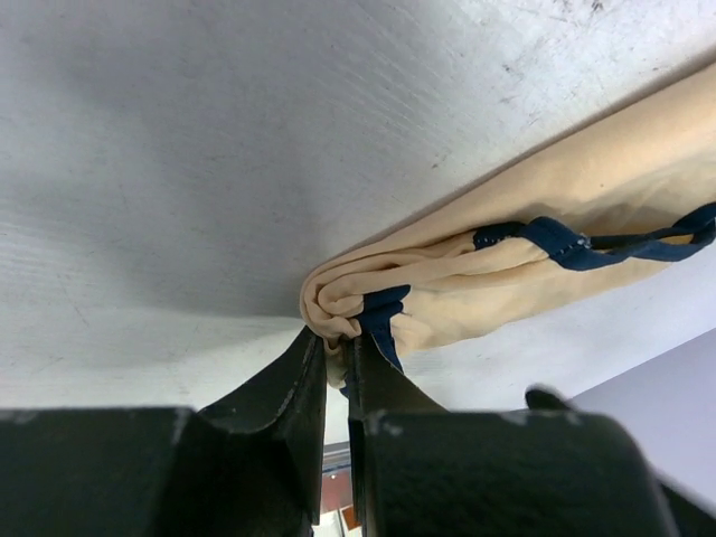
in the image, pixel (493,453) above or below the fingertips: below
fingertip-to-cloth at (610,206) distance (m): 0.095
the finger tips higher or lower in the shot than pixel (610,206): lower
